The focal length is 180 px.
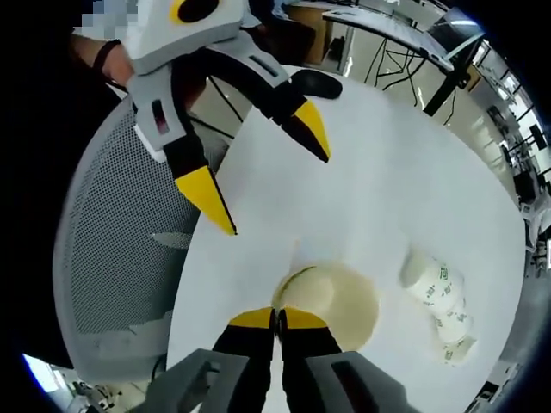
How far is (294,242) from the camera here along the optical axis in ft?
0.71

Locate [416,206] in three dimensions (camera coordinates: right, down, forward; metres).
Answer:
(0.214, -0.020, 0.215)

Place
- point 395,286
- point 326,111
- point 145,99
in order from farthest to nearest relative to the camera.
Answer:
point 326,111, point 395,286, point 145,99

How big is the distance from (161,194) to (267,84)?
0.701 feet

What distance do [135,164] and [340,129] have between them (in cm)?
30.2

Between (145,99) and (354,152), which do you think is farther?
(354,152)

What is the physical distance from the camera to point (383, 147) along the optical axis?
0.774 feet

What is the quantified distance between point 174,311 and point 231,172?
0.22 m

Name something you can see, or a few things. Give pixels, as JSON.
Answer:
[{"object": "grey mesh chair", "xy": [112, 258]}]

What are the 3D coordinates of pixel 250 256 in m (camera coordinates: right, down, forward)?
(-0.031, 0.045, 0.215)

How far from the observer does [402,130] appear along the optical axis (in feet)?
0.79

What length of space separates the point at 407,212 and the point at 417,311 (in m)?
0.16

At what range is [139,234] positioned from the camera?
8.32 inches

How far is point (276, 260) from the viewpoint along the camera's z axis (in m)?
0.21

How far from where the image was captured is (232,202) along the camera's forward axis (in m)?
0.23

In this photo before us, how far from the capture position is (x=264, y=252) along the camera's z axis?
8.48 inches

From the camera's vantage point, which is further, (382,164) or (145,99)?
(382,164)

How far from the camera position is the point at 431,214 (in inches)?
8.31
